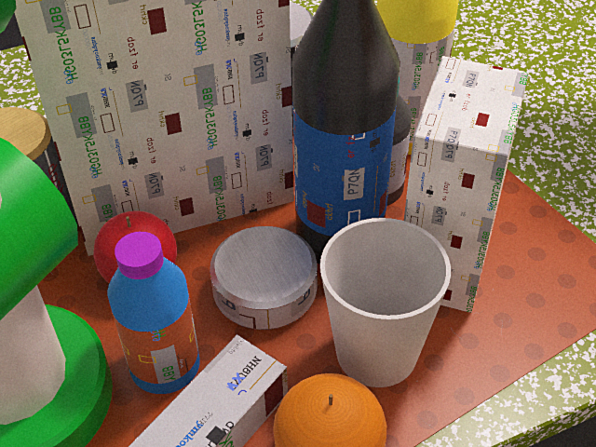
Input: What distance is the cup near (x=385, y=285) from the camera at? Tell me briefly.
Output: Estimated at 658 millimetres.
Input: Tell me how far into the scene the spot at (x=106, y=185) sits, measured from the camera. Answer in a sentence.
Output: I'd estimate 685 millimetres.
Input: How far is the box near (x=463, y=165) from where the picture was taken? Answer in a sentence.
Output: The camera is 580 millimetres from the box near (x=463, y=165).
Input: How far off is the can near (x=264, y=277) from whoever took this picture? Tell me briefly.
Output: 673 millimetres or so.
